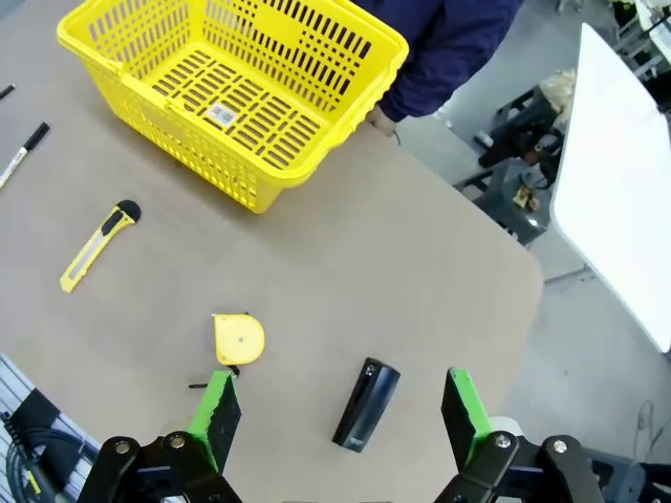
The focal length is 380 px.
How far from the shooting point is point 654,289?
0.771 metres

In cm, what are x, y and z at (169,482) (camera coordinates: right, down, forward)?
(-4.5, 6.0, 8.3)

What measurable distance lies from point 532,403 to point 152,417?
1795mm

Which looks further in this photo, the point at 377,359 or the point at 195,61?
the point at 195,61

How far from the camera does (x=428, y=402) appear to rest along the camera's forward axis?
1.622 feet

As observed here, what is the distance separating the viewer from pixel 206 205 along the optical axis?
0.474 m

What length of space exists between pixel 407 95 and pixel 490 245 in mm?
328

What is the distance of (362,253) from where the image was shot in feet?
1.707

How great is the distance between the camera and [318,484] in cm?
42.5

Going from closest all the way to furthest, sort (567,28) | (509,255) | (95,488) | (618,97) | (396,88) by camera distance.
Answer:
1. (95,488)
2. (509,255)
3. (396,88)
4. (618,97)
5. (567,28)

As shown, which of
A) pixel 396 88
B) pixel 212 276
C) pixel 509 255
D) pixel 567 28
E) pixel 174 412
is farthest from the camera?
pixel 567 28

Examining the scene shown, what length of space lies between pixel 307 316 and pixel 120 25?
1.491ft

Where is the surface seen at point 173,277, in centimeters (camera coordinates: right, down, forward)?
(-20.0, 2.1, 44.1)

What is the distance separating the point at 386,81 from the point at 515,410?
1725 mm

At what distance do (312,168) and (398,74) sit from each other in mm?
477

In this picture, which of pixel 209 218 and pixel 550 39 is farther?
pixel 550 39

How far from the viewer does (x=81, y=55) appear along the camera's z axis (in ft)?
0.934

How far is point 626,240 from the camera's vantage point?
0.765 meters

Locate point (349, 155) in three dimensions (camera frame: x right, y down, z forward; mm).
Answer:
(20, -156, 553)

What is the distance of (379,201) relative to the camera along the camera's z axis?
0.547 m

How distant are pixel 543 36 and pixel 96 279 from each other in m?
3.615

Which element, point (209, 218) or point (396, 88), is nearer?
point (209, 218)

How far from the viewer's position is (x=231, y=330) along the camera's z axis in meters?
0.424
